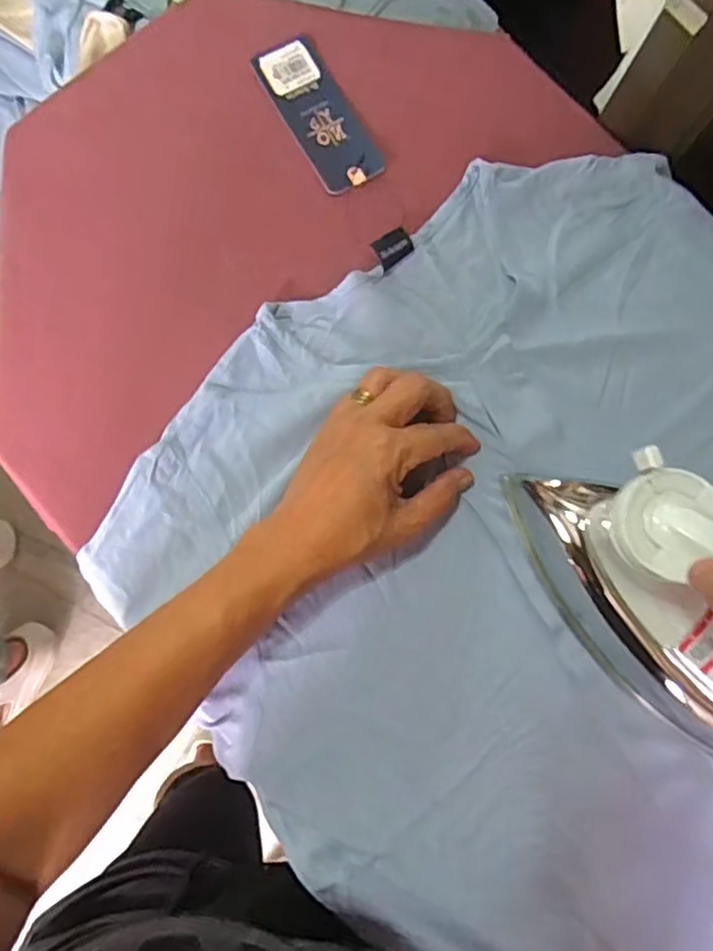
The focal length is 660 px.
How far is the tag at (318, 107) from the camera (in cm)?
46.0
